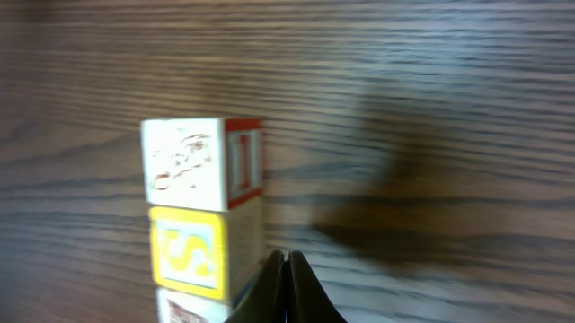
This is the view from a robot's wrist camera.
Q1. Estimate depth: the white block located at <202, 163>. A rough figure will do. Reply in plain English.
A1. Roughly 9 cm from the viewpoint.

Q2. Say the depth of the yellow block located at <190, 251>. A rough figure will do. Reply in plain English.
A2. The yellow block located at <190, 251> sits about 10 cm away.

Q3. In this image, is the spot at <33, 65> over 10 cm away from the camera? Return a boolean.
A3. True

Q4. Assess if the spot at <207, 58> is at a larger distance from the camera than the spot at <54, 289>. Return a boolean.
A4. False

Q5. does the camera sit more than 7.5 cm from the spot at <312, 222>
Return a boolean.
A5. True

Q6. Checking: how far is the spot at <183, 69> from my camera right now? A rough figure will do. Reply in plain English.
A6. Roughly 12 cm.

